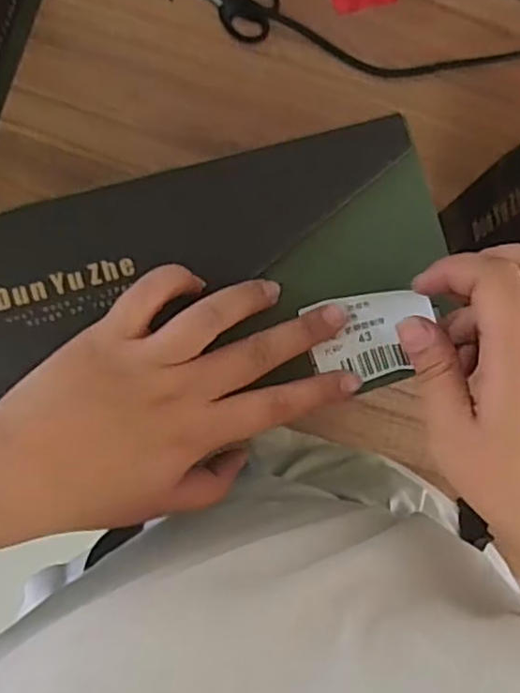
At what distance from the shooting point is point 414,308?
0.310m

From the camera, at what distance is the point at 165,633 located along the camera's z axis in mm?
213

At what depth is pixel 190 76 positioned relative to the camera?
66.9cm

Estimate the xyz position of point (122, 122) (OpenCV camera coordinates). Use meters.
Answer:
(-0.133, -0.218, 0.661)

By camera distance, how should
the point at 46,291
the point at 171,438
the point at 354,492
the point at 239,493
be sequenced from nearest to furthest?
the point at 171,438 < the point at 46,291 < the point at 239,493 < the point at 354,492

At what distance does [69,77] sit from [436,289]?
513 mm

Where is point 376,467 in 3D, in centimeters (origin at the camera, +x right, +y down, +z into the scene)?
(8.3, 8.7, 46.1)

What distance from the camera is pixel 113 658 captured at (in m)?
0.206

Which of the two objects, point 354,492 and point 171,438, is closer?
point 171,438

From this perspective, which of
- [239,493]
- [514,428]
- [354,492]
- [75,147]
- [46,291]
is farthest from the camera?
[75,147]

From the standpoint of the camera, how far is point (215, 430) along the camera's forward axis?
290mm

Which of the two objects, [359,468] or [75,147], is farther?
[75,147]

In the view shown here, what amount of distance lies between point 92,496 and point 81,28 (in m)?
0.548

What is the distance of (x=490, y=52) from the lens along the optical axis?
69.2cm

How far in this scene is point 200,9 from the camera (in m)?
0.674

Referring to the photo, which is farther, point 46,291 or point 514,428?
point 46,291

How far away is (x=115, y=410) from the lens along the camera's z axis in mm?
277

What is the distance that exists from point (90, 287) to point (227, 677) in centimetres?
18.6

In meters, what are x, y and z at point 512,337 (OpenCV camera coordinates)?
(0.101, -0.004, 0.257)

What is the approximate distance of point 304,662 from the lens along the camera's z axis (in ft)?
0.693

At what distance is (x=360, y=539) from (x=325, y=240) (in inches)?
5.79

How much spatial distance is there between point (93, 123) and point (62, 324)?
40.8 cm

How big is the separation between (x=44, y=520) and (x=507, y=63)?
0.667 metres
